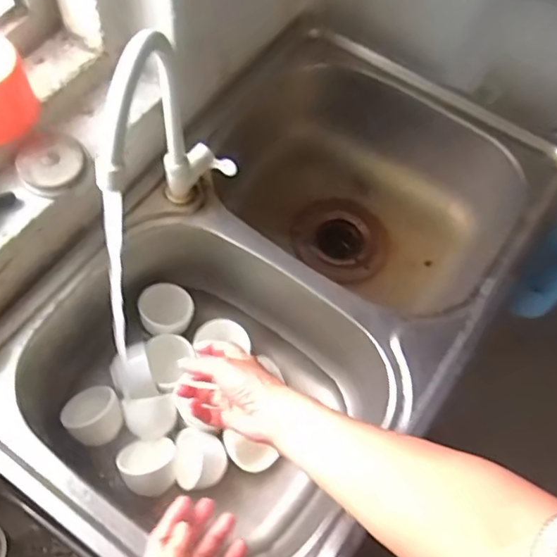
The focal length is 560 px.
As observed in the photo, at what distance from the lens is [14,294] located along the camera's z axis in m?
0.641

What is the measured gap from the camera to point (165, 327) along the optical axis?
2.566ft

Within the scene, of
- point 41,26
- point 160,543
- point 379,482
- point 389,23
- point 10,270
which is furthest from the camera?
point 389,23

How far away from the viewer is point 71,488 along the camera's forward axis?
562 mm

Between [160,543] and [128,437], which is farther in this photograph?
[128,437]

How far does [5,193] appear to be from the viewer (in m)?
0.613

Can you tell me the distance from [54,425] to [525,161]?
0.754 metres

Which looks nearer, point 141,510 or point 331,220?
point 141,510

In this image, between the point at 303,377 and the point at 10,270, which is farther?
the point at 303,377

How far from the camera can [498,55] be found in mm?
1431

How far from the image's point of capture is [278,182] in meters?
0.997

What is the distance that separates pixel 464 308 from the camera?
2.374 feet

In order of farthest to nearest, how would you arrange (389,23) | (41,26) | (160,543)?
(389,23)
(41,26)
(160,543)

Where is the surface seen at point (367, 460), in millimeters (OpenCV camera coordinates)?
(65, 133, 400)

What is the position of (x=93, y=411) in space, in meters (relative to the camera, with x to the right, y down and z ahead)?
(-0.247, 0.178, 0.712)

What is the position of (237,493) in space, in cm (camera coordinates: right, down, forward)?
(-5.6, 30.0, 74.8)

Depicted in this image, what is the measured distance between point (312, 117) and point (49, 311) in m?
0.543

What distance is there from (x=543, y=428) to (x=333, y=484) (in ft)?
4.312

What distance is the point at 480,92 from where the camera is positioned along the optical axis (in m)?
1.516

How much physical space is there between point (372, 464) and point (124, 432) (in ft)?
1.442

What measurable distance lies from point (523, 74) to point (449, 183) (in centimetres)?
71.8

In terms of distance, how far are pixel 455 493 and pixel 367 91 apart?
714 mm

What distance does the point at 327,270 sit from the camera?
93.5 cm
